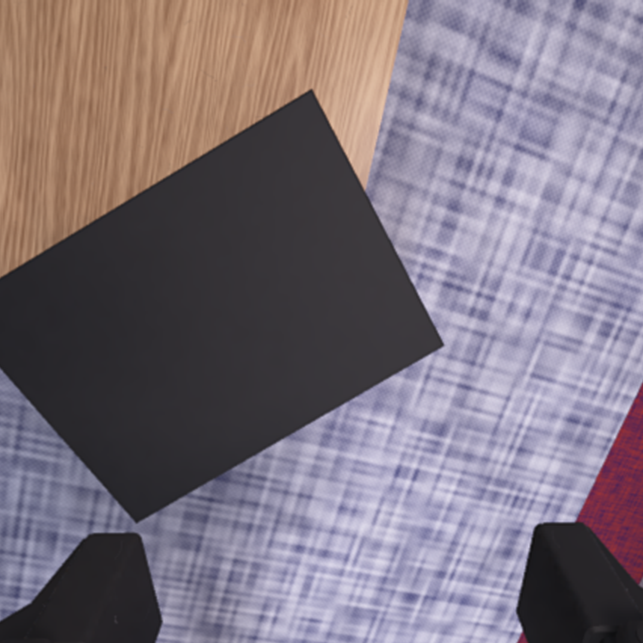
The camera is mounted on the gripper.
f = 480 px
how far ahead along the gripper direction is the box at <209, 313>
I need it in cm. 10.8
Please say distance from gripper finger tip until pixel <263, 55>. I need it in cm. 22.6
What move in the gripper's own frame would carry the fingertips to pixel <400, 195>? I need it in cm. 3.3 right / 4.3 up / 19.5 forward
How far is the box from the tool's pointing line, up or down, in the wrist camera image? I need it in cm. 1.2 up
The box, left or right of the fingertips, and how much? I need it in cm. 4.8 left
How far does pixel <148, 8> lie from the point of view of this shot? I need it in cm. 21.0
